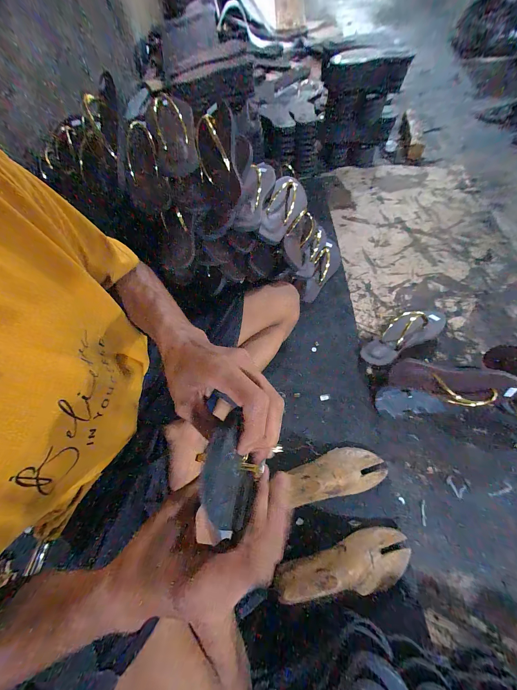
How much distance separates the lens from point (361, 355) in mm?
586

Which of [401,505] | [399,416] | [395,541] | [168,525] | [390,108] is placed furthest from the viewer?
[390,108]

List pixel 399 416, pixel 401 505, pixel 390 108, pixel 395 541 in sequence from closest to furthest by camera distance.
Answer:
pixel 395 541 < pixel 401 505 < pixel 399 416 < pixel 390 108

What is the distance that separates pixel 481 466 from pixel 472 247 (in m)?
0.63

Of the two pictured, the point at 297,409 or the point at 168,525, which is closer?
the point at 168,525

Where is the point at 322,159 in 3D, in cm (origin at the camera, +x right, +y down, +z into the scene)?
(27.2, -79.0, 105.7)

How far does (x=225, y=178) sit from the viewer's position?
480 mm

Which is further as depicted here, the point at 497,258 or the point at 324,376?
the point at 497,258

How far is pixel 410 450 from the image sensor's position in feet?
1.68

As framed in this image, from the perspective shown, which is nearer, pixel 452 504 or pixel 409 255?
pixel 452 504

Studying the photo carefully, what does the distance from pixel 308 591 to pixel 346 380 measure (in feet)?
1.23

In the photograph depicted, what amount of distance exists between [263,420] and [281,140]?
1118 millimetres

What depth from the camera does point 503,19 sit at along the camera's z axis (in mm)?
992

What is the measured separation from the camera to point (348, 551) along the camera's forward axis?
402 mm

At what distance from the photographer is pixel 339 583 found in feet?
1.19

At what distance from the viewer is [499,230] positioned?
770 mm

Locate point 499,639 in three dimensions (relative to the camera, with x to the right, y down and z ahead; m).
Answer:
(0.379, 0.462, 0.389)

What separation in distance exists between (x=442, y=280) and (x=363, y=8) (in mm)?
2301

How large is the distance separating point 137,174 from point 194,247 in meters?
0.16

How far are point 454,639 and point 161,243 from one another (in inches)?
34.83

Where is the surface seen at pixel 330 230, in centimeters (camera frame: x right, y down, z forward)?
(22.5, -35.7, 77.4)

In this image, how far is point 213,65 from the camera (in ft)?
2.58

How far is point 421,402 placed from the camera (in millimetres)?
524
